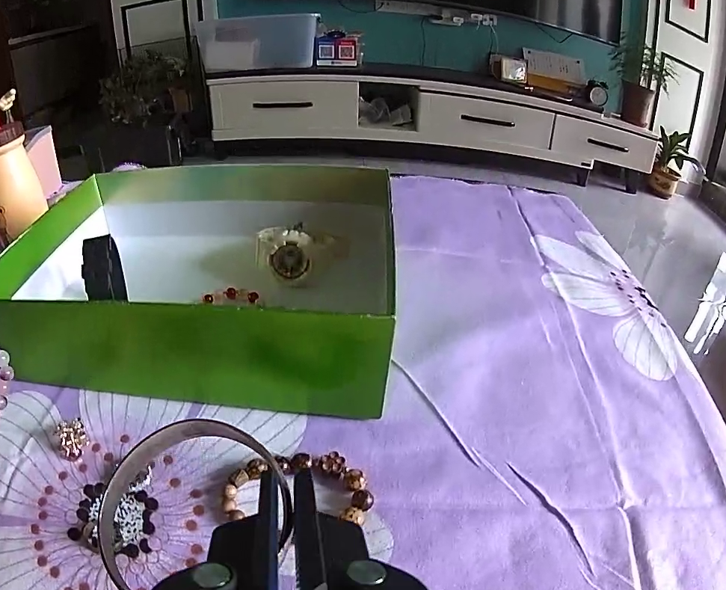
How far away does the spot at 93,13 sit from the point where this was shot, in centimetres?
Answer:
270.6 centimetres.
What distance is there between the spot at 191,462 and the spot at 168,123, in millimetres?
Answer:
1740 millimetres.
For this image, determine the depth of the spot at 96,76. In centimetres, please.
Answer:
296.8 centimetres.
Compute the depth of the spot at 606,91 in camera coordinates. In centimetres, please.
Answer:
185.9 centimetres.
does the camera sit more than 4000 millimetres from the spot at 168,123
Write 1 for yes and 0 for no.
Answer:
0
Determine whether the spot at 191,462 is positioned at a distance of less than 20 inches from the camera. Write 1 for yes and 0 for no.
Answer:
1
